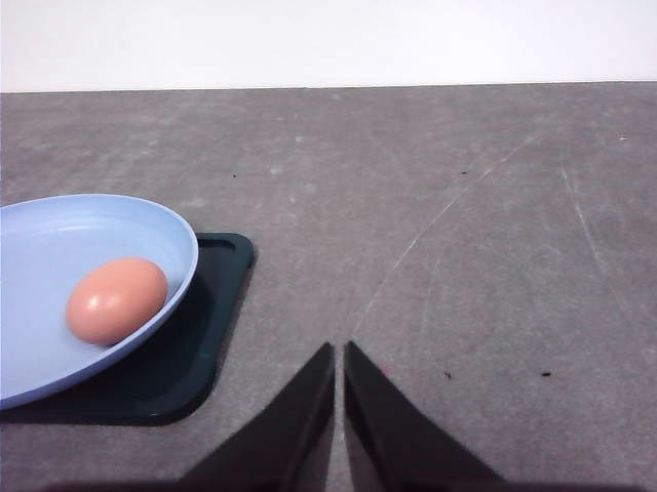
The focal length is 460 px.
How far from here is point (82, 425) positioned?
0.773ft

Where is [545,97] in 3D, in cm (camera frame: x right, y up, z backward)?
(28.4, 20.1, -63.8)

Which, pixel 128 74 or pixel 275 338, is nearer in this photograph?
pixel 275 338

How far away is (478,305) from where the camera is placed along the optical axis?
30.0 cm

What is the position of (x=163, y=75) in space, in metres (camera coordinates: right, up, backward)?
(-0.259, 0.253, -0.696)

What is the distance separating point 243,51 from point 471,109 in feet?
1.095

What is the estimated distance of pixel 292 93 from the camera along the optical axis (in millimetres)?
678

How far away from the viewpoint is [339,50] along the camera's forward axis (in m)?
0.670

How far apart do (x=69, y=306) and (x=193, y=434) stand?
99 millimetres

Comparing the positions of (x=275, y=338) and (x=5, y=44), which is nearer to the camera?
(x=275, y=338)

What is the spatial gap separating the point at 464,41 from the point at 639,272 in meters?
0.454

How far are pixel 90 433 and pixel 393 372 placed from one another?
158 millimetres

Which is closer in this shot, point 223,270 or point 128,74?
point 223,270

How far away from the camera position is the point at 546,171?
0.453 m

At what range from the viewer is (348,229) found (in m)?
0.380

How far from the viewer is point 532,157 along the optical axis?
481 mm

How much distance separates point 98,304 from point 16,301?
0.312 ft

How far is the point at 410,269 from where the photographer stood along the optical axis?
0.334 metres

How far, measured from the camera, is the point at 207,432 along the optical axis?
23.1 cm

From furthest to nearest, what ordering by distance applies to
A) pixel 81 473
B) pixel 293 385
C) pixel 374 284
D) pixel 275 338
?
pixel 374 284, pixel 275 338, pixel 81 473, pixel 293 385

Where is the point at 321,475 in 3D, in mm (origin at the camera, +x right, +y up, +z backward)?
(-3, -45, -91)

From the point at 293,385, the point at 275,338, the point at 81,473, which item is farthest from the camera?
the point at 275,338

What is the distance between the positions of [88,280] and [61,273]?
84mm
